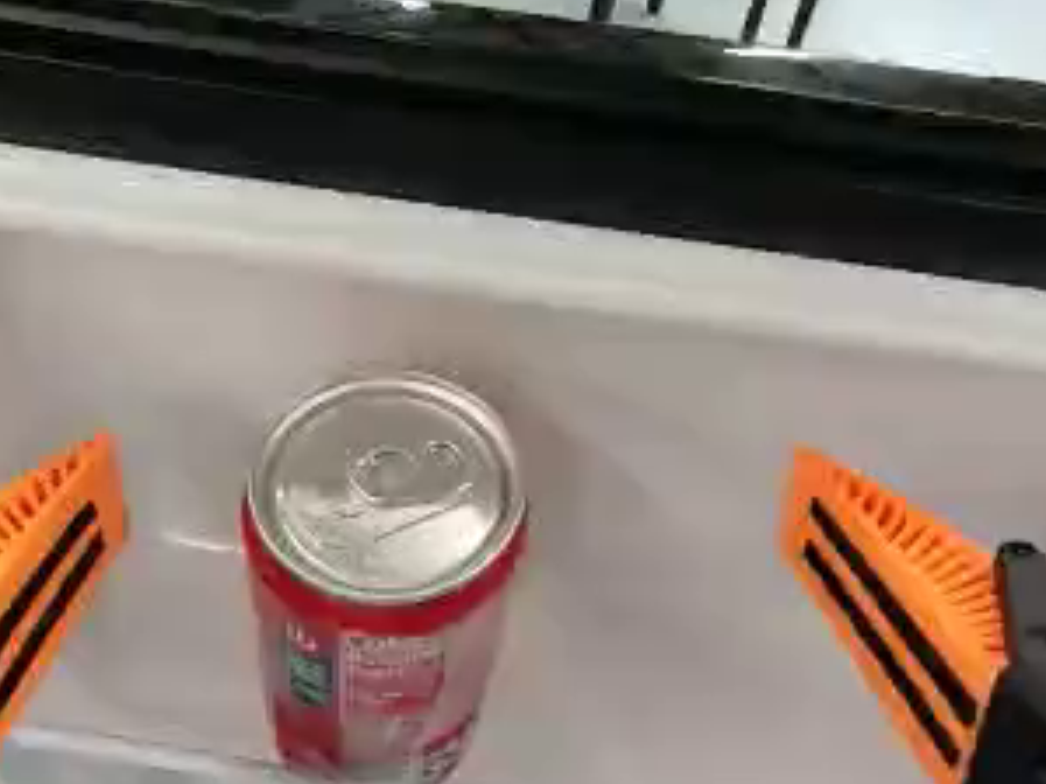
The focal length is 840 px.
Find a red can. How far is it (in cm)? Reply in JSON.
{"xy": [386, 491], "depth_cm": 16.1}
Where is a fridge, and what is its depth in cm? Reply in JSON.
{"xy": [47, 211], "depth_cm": 15.9}
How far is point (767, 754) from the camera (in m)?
0.213
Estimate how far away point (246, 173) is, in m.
0.156
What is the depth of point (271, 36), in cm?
14.2
